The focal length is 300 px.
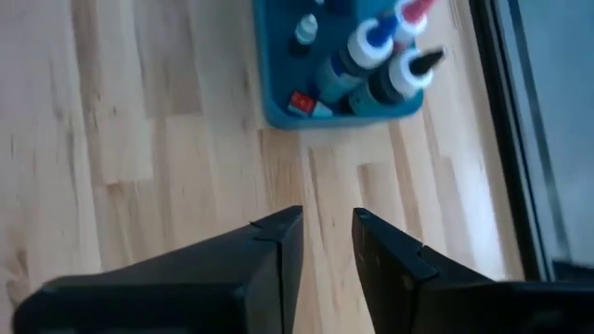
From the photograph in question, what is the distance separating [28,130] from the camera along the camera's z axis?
0.718 ft

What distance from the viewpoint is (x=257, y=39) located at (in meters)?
0.273

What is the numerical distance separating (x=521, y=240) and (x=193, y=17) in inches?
16.08

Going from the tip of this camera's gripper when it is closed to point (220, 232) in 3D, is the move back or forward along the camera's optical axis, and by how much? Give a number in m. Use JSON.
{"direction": "forward", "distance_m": 0.141}

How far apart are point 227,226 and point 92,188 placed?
10.6 centimetres

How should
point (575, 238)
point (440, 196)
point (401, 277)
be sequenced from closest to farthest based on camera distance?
point (401, 277)
point (440, 196)
point (575, 238)

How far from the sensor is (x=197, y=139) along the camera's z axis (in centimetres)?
25.2

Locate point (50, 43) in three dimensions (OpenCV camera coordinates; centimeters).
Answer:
(-19.3, -9.6, 22.9)

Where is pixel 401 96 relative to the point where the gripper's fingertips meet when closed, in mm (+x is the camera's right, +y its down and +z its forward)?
(60, -70, 107)

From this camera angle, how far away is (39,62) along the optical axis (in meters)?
0.225

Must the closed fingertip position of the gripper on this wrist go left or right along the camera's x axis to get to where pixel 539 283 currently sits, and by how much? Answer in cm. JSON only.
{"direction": "right", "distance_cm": 1.8}

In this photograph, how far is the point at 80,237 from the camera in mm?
221

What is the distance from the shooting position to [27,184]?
216 mm

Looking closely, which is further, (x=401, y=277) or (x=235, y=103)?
(x=235, y=103)

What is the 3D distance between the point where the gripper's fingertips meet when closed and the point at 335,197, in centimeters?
17.4

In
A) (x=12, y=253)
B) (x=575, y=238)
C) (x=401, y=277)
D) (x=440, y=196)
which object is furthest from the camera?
(x=575, y=238)

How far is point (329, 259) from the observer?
274 mm

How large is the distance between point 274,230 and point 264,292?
0.028 m

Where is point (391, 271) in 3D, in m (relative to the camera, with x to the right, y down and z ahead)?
(0.021, 0.024, 0.071)

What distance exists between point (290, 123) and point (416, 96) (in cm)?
10.3

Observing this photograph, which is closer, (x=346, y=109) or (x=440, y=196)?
(x=346, y=109)

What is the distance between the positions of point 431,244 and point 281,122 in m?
0.197

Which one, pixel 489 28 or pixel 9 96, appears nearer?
pixel 9 96

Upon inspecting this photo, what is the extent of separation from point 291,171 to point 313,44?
0.413ft

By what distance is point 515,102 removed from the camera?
335mm

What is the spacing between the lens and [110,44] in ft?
0.790

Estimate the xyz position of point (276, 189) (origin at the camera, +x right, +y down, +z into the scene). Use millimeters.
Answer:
(-23, 19, 267)
